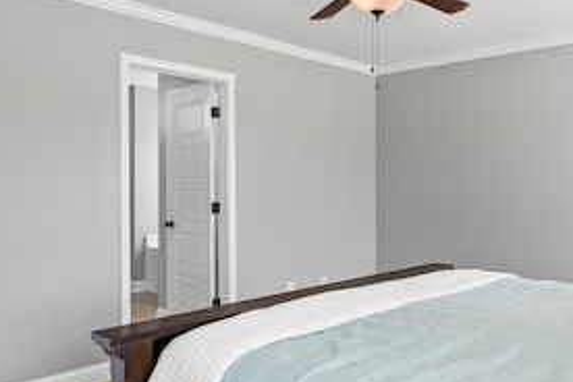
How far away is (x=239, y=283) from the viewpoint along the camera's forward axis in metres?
4.76

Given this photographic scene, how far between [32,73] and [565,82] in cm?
370

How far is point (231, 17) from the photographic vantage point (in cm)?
426

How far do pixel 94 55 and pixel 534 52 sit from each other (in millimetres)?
3264

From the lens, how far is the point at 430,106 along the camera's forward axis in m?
5.33

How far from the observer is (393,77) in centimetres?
565

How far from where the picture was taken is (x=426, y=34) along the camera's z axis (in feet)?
14.7

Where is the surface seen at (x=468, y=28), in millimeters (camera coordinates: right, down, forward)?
(1360, -1212, 4277)

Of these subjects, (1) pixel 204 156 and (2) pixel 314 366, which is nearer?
(2) pixel 314 366

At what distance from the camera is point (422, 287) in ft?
9.16

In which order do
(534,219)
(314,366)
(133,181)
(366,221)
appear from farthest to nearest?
1. (133,181)
2. (366,221)
3. (534,219)
4. (314,366)

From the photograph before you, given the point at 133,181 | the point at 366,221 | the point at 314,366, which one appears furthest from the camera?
the point at 133,181

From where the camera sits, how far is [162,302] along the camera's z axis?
5.59 meters

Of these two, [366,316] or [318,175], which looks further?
[318,175]

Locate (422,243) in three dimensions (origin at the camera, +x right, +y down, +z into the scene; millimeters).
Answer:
(1275, 484, 5432)

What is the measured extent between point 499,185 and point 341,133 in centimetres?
152

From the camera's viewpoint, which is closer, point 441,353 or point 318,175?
point 441,353

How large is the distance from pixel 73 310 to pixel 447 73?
11.5ft

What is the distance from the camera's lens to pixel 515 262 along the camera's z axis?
474 cm

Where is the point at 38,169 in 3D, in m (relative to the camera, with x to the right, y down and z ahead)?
(-1.41, -0.13, 3.67)

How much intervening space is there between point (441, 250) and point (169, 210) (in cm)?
244

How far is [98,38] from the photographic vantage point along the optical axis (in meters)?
3.90

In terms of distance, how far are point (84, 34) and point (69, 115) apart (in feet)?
1.69
